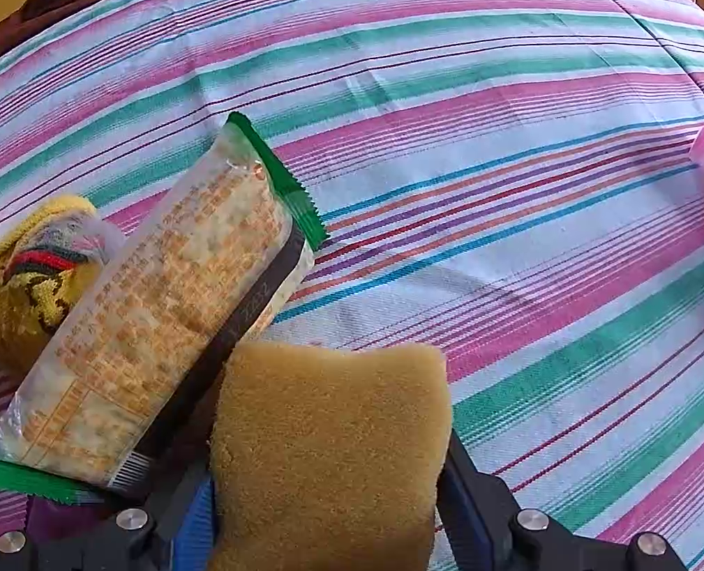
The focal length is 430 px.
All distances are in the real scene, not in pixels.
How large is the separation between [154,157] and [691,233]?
10.90 inches

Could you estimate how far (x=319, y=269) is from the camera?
16.2 cm

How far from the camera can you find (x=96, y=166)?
7.17 inches

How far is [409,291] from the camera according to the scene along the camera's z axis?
0.16 m

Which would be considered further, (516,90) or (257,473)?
(516,90)

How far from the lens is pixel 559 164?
187 mm

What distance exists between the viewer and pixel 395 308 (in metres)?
0.16

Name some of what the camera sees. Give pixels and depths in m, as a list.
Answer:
- striped tablecloth (481,113): 0.197 m
- green-edged snack packet (158,321): 0.094 m
- tan sponge (326,463): 0.089 m

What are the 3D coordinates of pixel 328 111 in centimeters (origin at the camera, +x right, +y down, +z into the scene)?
(-1.0, -8.4, 19.4)

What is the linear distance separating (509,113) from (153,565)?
0.751ft

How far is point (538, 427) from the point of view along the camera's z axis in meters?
0.14

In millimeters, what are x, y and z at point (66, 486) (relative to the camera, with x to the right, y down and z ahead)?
(-76, 52, 86)

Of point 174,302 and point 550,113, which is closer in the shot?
point 174,302

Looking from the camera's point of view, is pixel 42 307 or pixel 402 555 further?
pixel 42 307

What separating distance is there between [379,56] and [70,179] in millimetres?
175

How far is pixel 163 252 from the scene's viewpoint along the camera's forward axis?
92mm

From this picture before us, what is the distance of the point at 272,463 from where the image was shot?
8.9 cm

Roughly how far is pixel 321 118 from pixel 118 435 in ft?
0.53
